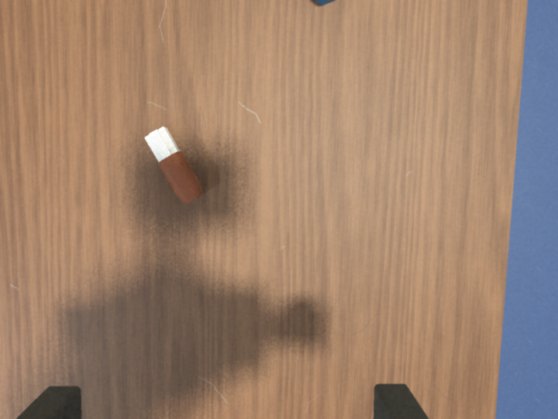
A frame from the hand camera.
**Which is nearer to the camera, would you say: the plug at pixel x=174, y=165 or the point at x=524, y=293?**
The plug at pixel x=174, y=165

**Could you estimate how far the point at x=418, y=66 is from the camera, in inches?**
9.7 inches

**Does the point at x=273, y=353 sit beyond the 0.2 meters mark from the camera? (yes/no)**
Yes

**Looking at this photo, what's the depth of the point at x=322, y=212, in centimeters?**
25.6 centimeters

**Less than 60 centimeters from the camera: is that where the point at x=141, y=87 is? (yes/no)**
Yes

